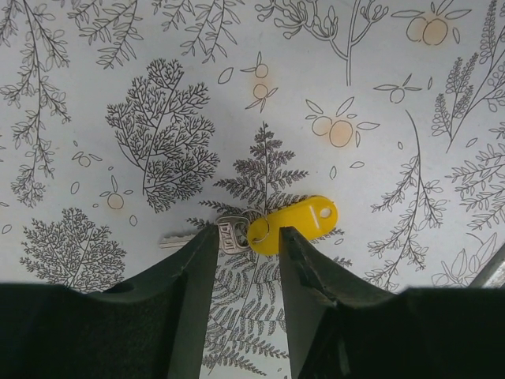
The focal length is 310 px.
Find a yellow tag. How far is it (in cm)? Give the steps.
Location: (314, 216)
Edge pixels: (249, 243), (335, 208)
Apparent size = √((335 - 249)² + (243 - 208)²) = 93 px
True size ≈ 4.8 cm
Depth = focal length × true size / apparent size = 310 × 4.8 / 93 = 16.0 cm
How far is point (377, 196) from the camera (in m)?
0.156
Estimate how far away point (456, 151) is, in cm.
14.8
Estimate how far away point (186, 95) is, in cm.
14.5
